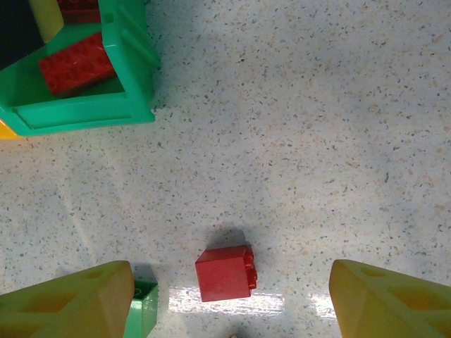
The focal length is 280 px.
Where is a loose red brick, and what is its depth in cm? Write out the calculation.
Location: (225, 274)
Edges: (197, 277), (256, 270)
Size in pixels = sqrt((256 - 197)**2 + (277 - 270)**2) = 59 px
Physical size ~ 4.8 cm
Depth = focal length * physical size / size in pixels = 280 * 4.8 / 59 = 22.8 cm
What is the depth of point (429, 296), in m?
0.068
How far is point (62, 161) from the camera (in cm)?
26.3
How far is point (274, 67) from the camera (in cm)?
23.0
